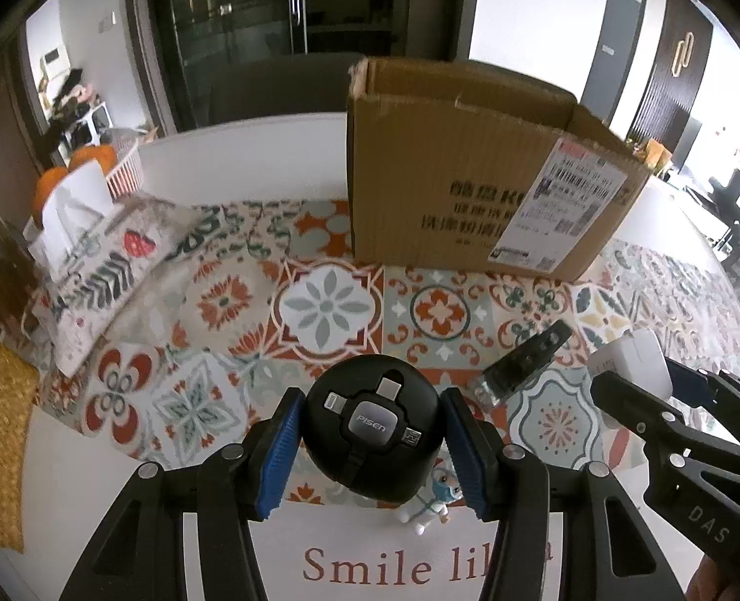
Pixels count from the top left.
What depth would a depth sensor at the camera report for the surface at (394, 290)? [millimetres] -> About 254 mm.
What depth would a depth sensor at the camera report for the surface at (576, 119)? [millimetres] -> About 227 mm.
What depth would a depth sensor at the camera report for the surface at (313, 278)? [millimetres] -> About 259 mm.
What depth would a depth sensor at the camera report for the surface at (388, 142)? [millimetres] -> About 167 mm.
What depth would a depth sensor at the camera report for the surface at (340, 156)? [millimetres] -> About 390 mm.
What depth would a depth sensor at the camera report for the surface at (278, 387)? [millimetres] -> About 204 mm.
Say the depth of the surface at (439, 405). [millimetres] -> About 107 mm.
